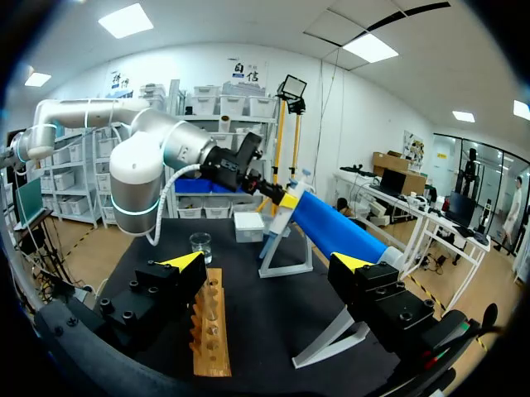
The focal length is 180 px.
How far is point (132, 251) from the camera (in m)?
0.458
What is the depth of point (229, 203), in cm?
222.1
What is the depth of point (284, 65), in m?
2.079
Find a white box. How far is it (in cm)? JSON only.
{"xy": [249, 222], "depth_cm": 64.9}
